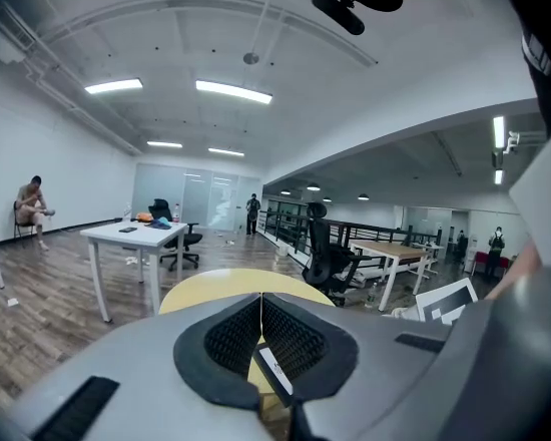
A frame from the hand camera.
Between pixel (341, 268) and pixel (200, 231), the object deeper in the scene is pixel (200, 231).
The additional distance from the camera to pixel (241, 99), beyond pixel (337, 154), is 0.65m.
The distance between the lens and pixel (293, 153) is 3.98m.
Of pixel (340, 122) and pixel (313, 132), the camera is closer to pixel (340, 122).
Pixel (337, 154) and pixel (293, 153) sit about 1.78m from each other.
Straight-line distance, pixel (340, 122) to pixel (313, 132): 0.89m.
